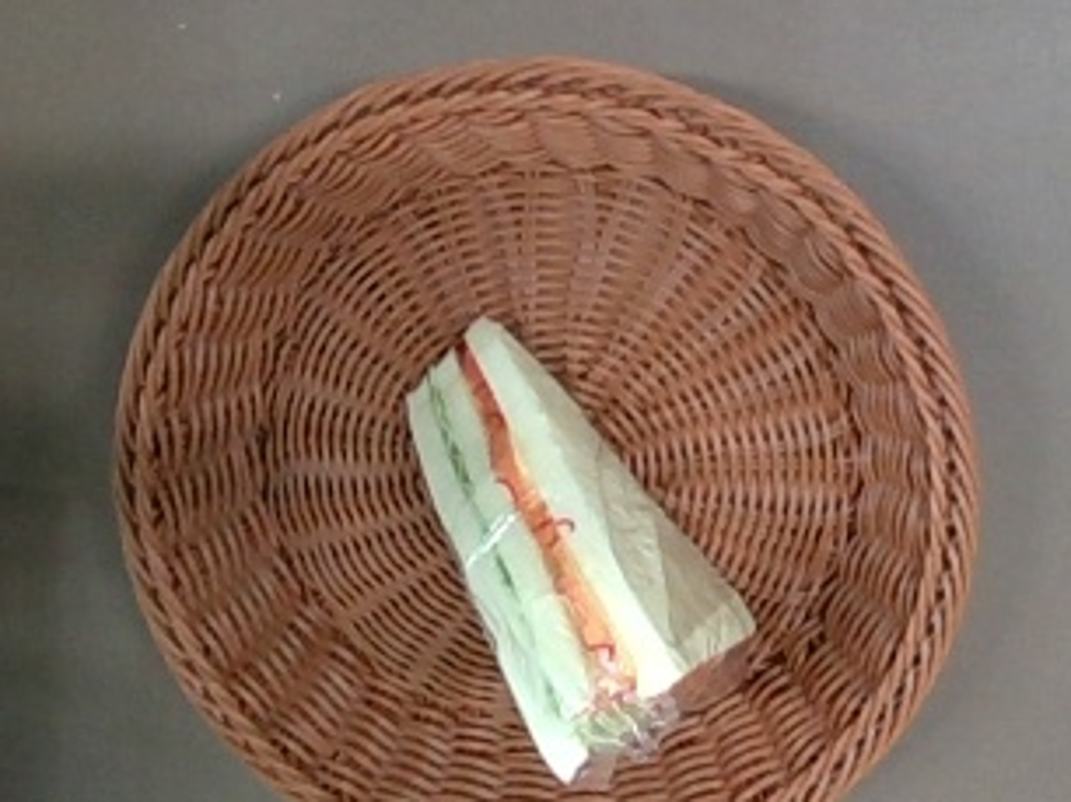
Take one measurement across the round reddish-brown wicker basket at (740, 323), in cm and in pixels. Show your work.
Real span ≈ 28.5 cm
Opposite edges: (120, 476), (974, 476)
Span in pixels = 974 − 120 = 854 px
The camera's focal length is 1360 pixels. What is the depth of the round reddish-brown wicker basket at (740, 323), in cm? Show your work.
Depth = focal length × real span ÷ span in pixels = 1360 × 28.5 ÷ 854 = 45.4 cm
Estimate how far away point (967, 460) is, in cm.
43.6
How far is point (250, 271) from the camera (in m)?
0.46
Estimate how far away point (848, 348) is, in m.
0.47
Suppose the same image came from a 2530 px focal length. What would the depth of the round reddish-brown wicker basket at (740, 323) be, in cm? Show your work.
Depth = focal length × real span ÷ span in pixels = 2530 × 28.5 ÷ 854 = 84.4 cm
